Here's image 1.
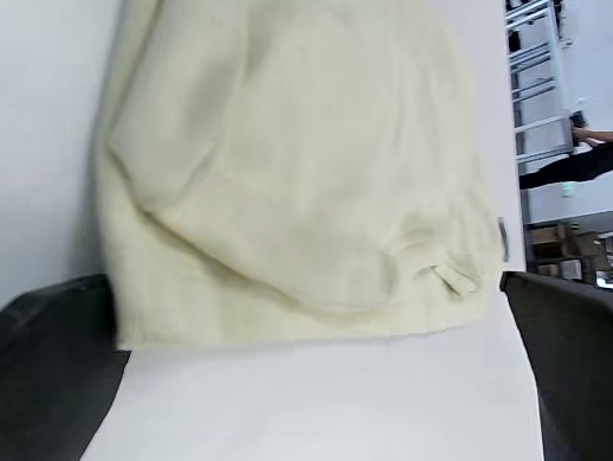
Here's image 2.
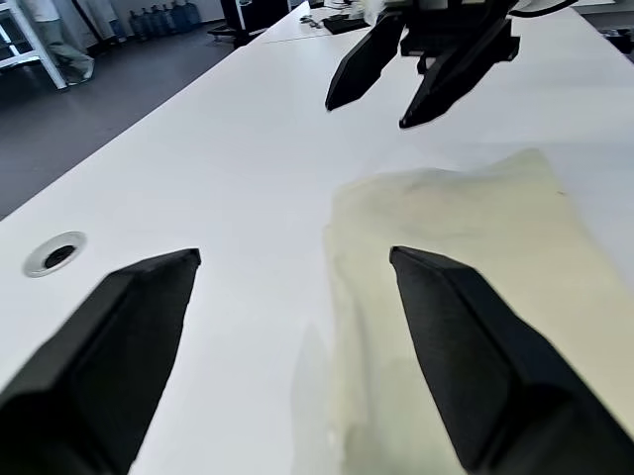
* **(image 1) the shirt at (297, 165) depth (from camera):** 128 mm
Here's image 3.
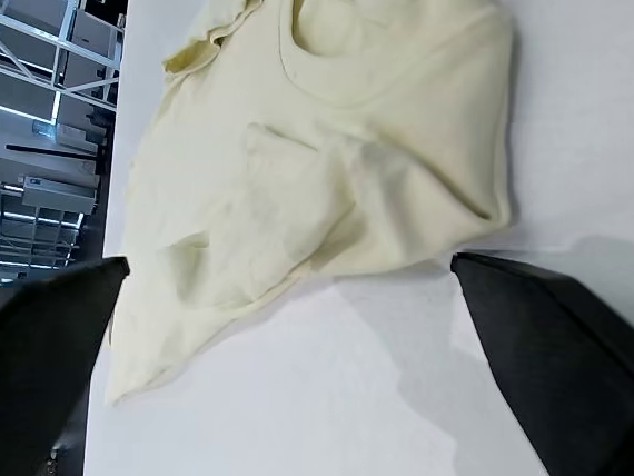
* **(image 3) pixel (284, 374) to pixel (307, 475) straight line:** 39 mm
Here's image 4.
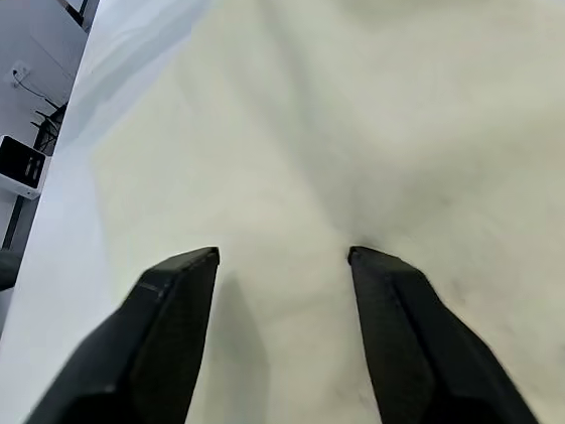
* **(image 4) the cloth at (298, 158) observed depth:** 117 mm
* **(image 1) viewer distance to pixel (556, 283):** 75 mm
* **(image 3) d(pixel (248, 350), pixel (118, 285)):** 91 mm
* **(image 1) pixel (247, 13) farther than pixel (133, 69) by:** 26 mm
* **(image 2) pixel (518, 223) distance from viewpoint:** 231 mm
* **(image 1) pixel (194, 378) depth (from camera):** 103 mm
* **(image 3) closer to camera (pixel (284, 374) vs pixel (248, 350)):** Pixel (284, 374)
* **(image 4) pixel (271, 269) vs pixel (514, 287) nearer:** Pixel (514, 287)
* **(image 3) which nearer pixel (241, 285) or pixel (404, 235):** Pixel (404, 235)
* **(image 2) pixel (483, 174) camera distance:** 283 mm
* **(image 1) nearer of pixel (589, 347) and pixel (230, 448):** Pixel (589, 347)
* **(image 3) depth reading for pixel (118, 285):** 93 mm
